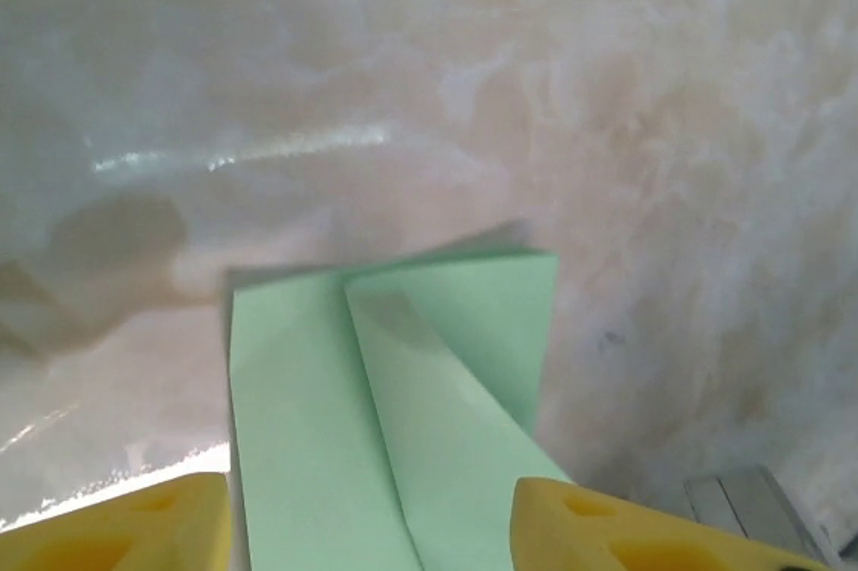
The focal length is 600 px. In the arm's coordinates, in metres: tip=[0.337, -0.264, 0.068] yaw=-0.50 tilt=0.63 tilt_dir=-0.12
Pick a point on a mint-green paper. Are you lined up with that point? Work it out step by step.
Mint-green paper: pixel (385, 382)
Spot straight below the gripper: (241, 389)
Offset right in the image ≈ 0.036 m
Offset up in the image ≈ -0.004 m
Image right, in the arm's axes = (cos(yaw), sin(yaw)) = (cos(-0.50), sin(-0.50)) = (0.878, -0.479)
Image up, in the arm's axes = (-sin(yaw), cos(yaw)) = (0.479, 0.878)
Move = offset right × image right + offset up × image up = 0.036 × (0.878, -0.479) + (-0.004) × (0.479, 0.878) = (0.030, -0.021) m
Target = tip + move = (0.337, -0.264) + (0.030, -0.021) = (0.367, -0.285) m
Distance to move = √(0.030² + (-0.021)²) = 0.037 m
Lined up (within 0.02 m)? 0.037 ≥ 0.02, so no
